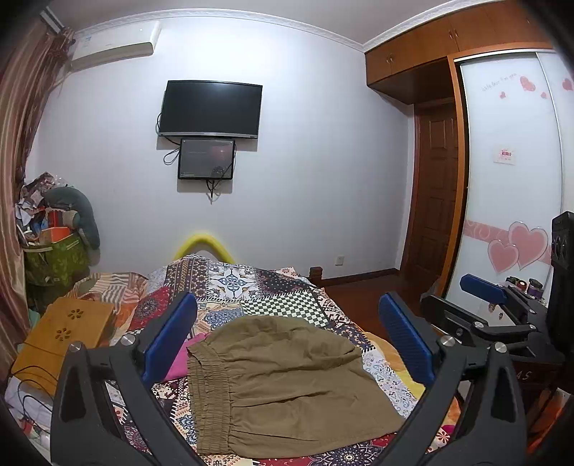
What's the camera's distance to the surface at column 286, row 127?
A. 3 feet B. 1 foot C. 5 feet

C.

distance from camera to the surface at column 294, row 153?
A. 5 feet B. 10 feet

A.

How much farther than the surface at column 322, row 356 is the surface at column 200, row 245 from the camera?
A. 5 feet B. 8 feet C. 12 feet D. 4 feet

D.

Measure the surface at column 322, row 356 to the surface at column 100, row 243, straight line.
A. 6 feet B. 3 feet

A.

